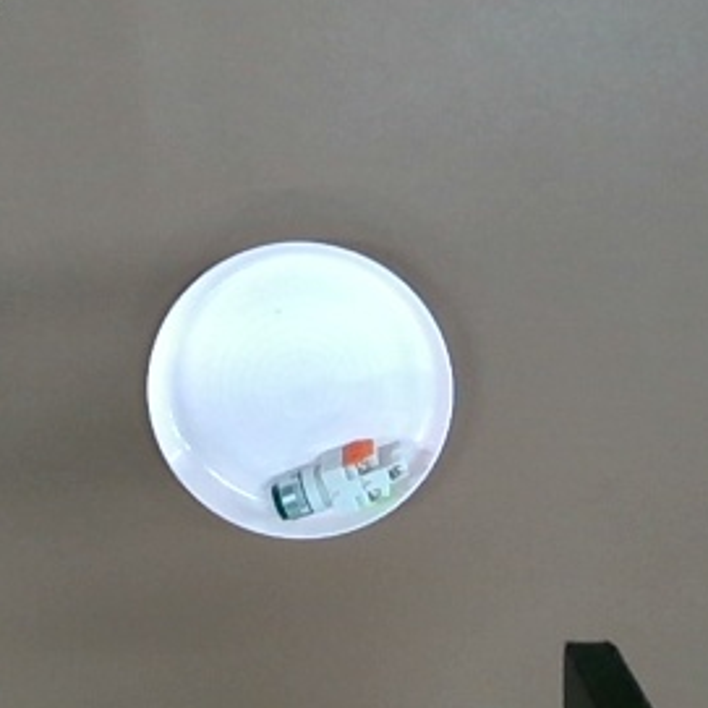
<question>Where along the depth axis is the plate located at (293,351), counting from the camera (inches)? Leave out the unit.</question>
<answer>24.5</answer>
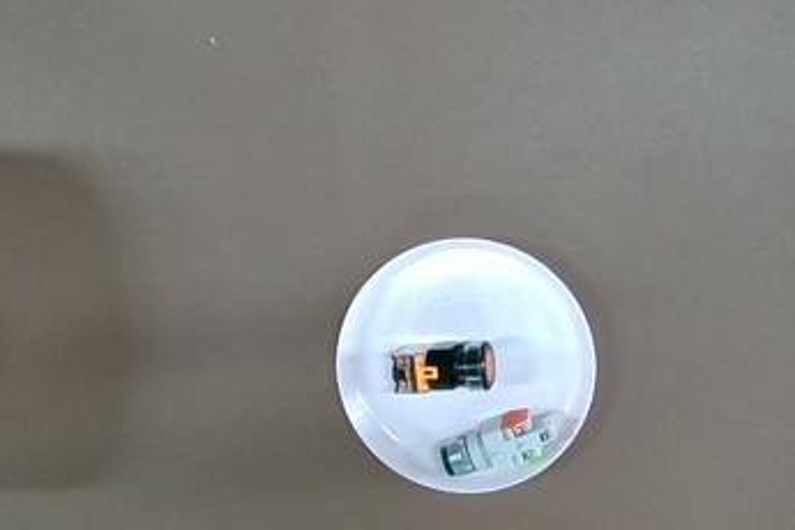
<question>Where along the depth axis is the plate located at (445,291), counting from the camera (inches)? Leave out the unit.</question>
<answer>25.3</answer>
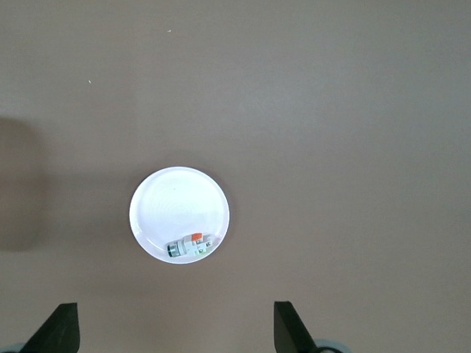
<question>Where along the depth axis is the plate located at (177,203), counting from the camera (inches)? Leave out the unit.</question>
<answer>24.7</answer>
